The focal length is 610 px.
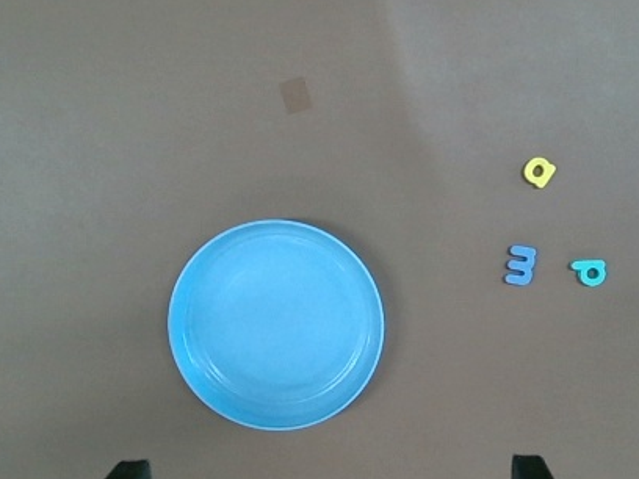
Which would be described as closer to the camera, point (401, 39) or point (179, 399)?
point (401, 39)

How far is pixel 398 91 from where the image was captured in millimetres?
553

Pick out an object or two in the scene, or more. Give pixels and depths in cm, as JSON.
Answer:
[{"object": "blue plate", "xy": [274, 324], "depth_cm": 58.1}]

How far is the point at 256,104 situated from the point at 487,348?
318 millimetres

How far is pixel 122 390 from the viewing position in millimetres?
606

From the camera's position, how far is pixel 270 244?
1.873ft

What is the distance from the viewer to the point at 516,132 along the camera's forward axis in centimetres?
54.9

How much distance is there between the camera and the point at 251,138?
569mm

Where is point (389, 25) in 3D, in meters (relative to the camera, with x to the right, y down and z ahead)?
(0.064, -0.194, 0.547)

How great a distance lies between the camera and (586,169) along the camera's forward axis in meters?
0.547

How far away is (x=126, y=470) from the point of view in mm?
156

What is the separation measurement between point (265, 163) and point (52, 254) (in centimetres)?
22.1

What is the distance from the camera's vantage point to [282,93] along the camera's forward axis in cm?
56.2

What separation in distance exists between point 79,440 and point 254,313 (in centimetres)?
21.9

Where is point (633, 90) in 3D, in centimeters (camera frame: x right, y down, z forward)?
(29.0, -13.9, 53.6)

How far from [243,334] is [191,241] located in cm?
10.0
